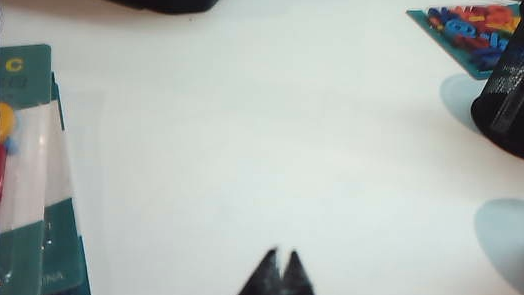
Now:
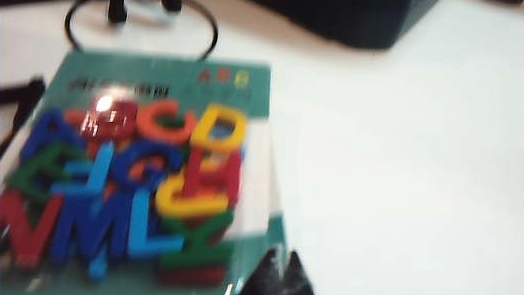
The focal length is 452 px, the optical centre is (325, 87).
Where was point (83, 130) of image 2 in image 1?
out of view
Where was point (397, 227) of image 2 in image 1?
[211, 183]
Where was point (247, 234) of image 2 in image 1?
[20, 226]
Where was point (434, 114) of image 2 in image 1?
[255, 67]
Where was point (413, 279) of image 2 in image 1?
[225, 228]
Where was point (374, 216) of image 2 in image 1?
[187, 178]
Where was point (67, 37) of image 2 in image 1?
out of view
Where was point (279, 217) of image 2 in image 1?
[68, 202]
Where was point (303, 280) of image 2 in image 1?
on the gripper
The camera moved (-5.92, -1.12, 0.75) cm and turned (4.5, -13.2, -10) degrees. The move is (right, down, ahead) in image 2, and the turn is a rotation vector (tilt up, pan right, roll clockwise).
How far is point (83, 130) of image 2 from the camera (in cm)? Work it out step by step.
In image 1: out of view, so can't triangulate
Depth ≈ 23.0 cm
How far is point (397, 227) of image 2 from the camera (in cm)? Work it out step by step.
In image 1: (211, 183)
Lens distortion: small
Without the rotation = (211, 183) rotated by (-4.5, 13.2, 10) degrees = (298, 205)
Parallax in x = 298 - 397 = -99 px
Pixels from centre = 298 - 325 = -27 px
Depth = (focal length * move right - pixels from centre * move ahead) / parallax = (452 * (-5.92) - (-27) * 0.75) / (-99) = (-2675.84 - (-20.25)) / (-99) = -2655.59 / (-99) = 26.8 cm
